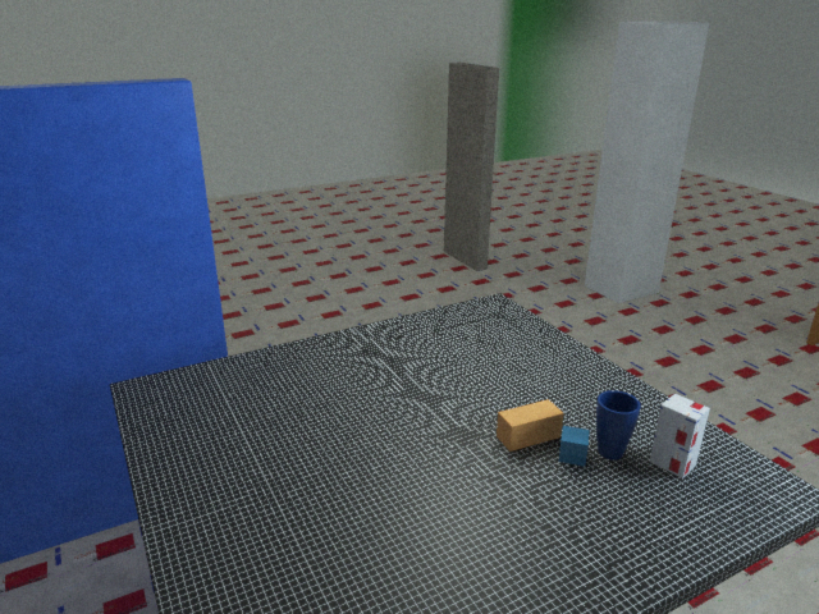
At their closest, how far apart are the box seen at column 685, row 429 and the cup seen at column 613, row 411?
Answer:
2.9 cm.
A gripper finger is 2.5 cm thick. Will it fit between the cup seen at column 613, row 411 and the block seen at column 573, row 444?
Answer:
No.
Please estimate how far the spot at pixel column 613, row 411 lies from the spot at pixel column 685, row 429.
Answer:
11.0 cm.
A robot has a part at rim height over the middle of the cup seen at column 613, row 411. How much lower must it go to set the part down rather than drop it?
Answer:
9.8 cm.
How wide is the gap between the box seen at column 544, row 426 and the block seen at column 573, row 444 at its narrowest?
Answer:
2.0 cm.
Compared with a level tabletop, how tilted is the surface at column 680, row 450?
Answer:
90 deg.
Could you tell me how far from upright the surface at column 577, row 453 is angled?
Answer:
0 deg.
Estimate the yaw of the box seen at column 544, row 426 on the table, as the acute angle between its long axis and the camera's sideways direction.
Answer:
23 deg.
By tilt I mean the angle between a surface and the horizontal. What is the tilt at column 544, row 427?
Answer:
90 deg.
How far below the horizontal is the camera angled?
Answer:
25 deg.
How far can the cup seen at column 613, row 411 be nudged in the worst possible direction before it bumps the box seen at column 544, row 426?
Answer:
5.5 cm.
